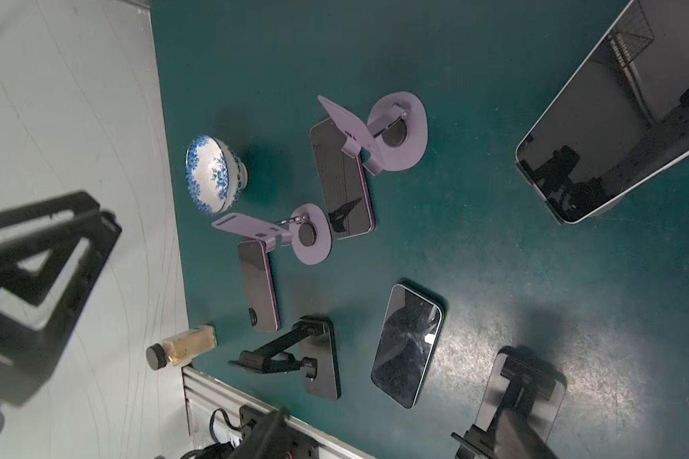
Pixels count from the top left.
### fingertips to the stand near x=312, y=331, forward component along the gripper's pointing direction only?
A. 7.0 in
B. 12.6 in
B.

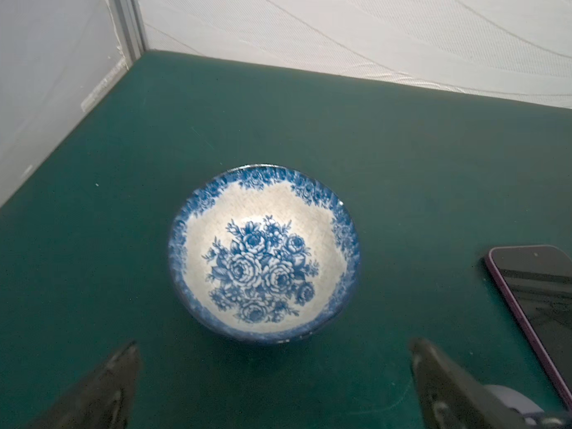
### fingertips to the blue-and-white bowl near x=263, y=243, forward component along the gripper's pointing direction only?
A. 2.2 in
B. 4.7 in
B.

